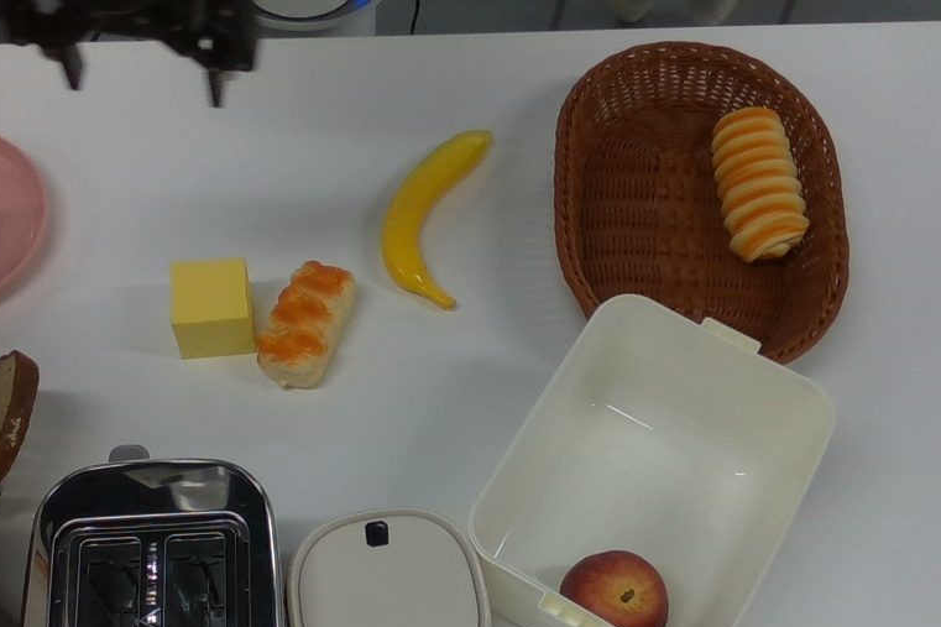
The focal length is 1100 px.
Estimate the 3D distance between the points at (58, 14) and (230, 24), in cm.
11.8
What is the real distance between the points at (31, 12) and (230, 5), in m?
0.137
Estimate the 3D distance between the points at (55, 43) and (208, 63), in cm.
9.3
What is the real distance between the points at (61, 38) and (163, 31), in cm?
7.1
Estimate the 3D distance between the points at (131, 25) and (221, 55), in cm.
5.6
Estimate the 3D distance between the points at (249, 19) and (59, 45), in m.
0.119
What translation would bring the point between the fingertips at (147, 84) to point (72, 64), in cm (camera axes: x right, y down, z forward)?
-4.3, -0.5, -2.2
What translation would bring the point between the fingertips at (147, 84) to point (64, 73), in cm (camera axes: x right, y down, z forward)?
-4.8, 0.0, -2.1
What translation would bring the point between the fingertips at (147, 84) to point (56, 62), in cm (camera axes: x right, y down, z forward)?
-5.2, -0.6, -2.4
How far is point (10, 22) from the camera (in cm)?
65.2
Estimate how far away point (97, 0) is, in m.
0.587
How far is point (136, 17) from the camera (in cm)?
62.3
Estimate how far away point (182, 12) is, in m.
0.629
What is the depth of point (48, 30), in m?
0.667
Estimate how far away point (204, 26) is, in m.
0.660
